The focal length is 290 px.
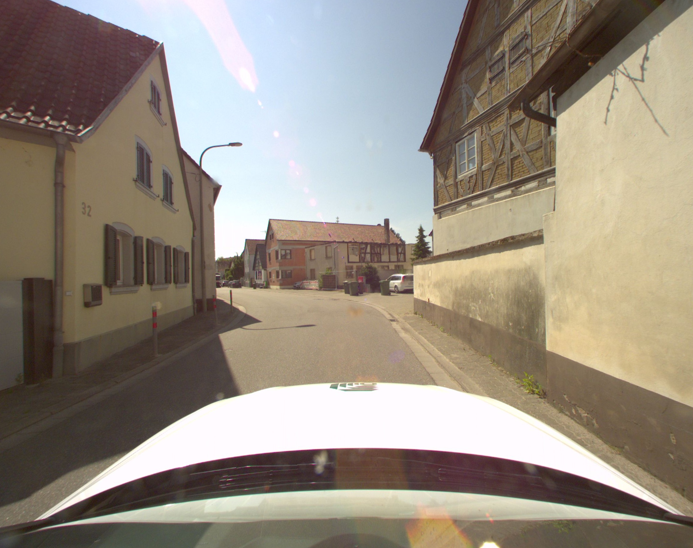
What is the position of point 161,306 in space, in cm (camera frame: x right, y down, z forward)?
(-565, 98, 889)

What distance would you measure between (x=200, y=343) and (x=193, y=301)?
20.2 ft

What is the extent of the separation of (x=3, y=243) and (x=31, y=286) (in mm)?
865

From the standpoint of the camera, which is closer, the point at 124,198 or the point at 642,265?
the point at 642,265

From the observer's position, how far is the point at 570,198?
270 centimetres

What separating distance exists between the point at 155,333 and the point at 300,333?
420 centimetres

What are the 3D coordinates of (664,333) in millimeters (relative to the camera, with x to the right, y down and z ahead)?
(2113, 387, 1888)

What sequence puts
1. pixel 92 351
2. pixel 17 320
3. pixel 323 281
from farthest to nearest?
pixel 323 281
pixel 92 351
pixel 17 320

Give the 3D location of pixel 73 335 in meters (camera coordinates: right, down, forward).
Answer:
(-4.61, 1.03, 4.91)

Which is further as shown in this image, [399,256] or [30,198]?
[399,256]

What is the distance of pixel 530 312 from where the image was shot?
3.57m

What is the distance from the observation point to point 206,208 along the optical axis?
532 inches

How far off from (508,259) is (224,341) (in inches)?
247

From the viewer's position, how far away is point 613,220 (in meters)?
2.24

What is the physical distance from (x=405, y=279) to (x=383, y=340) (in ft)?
51.3

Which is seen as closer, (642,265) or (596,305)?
(642,265)

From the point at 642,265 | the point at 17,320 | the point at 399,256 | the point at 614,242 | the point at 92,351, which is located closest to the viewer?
the point at 642,265

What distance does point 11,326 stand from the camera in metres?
4.17

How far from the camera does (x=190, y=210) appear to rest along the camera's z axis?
12139 millimetres

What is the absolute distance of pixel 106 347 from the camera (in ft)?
18.9

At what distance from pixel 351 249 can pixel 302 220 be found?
13337 mm

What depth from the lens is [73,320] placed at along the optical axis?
16.1 ft

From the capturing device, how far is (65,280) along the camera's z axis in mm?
4841
